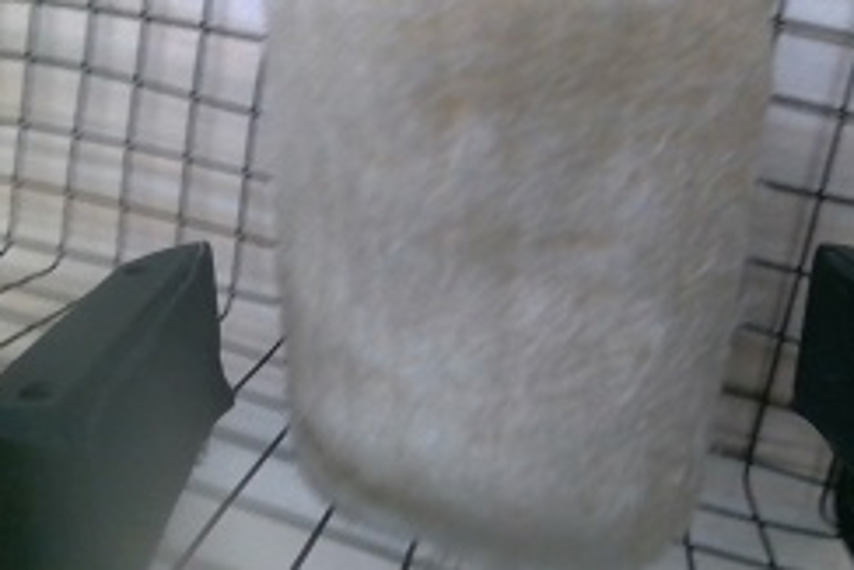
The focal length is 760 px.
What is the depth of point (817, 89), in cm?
12.5
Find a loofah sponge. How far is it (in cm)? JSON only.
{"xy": [519, 43], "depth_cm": 7.5}
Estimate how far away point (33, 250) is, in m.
0.17
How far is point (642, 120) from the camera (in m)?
0.08
